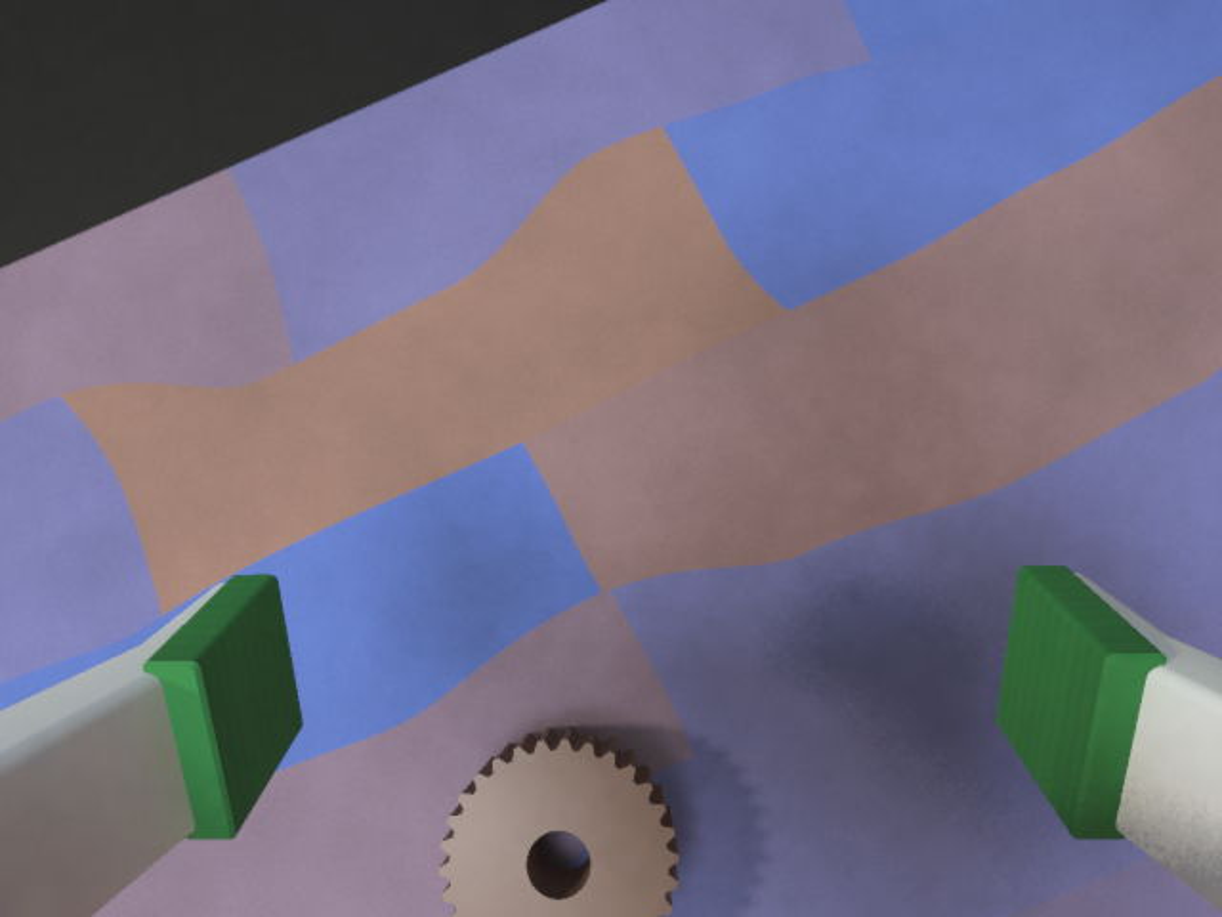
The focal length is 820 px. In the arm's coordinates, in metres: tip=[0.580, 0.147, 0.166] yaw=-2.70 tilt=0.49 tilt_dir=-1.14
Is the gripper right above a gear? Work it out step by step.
Gear: pixel (569, 803)
Where the gripper would land: (639, 626)
Offset right in the image ≈ -0.016 m
Offset up in the image ≈ -0.036 m
Image right, in the arm's axes = (cos(yaw), sin(yaw)) = (cos(-2.70), sin(-2.70)) = (-0.904, -0.427)
Image up, in the arm's axes = (-sin(yaw), cos(yaw)) = (0.427, -0.904)
Move = offset right * image right + offset up * image up = -0.016 * (-0.904, -0.427) + (-0.036) * (0.427, -0.904) = (-0.001, 0.039) m
Target = tip + move = (0.580, 0.147) + (-0.001, 0.039) = (0.579, 0.186) m
Length of the move = sqrt((-0.001)^2 + 0.039^2) = 0.039 m
Lined up (within 0.02 m)? 0.039 >= 0.02, so no
